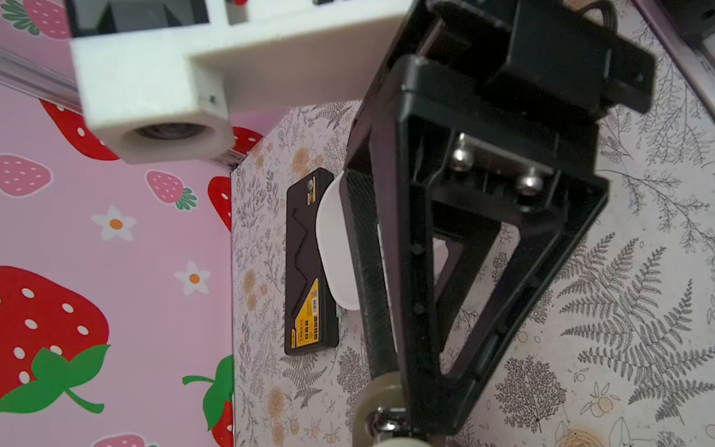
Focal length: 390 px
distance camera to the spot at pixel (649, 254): 281 mm.
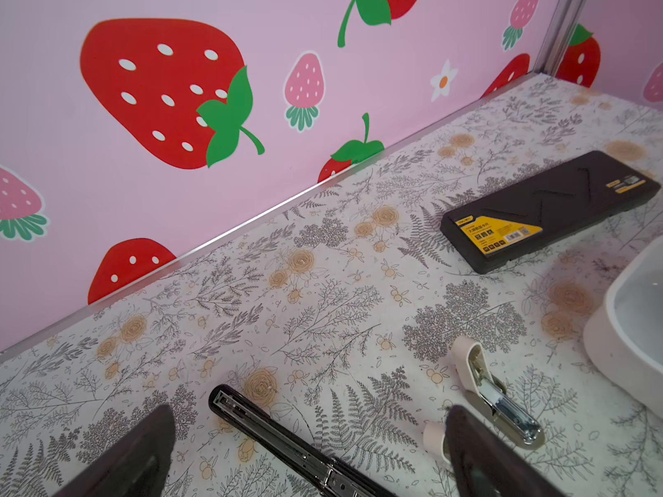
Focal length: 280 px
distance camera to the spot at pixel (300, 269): 405 mm.
